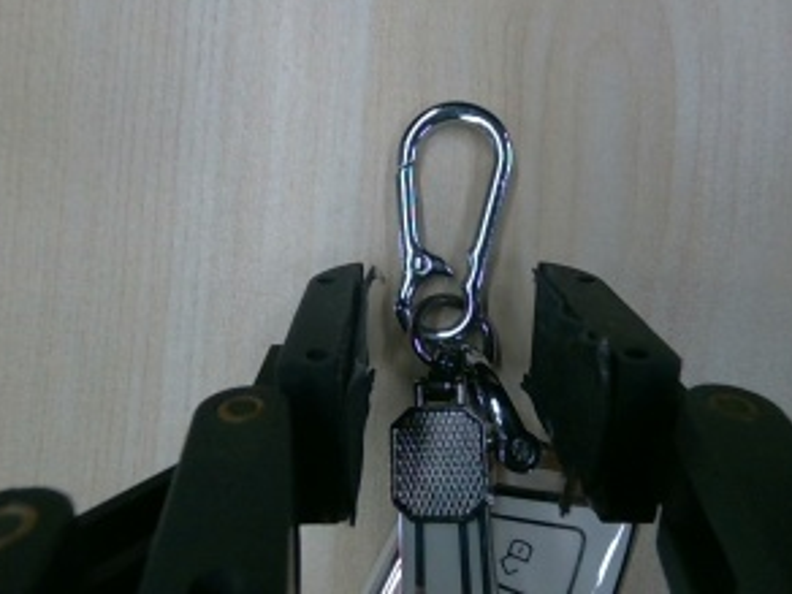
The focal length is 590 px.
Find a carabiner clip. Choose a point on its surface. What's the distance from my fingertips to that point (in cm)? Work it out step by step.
Where the fingertips would meet: pixel (454, 307), depth ≈ 11.4 cm
Carabiner clip: pixel (427, 264), depth ≈ 9.8 cm
Forward = object depth − fingertip depth = 9.8 − 11.4 = -1.6 cm
Right of the fingertips ≈ -0.6 cm
Down from the fingertips ≈ -0.8 cm
Total distance = √(forward² + right² + down²) = √((-1.6)² + (-0.6)² + (-0.8)²) = 1.9 cm
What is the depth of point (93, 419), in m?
0.115
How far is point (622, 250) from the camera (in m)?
0.113
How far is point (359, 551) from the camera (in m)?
0.111
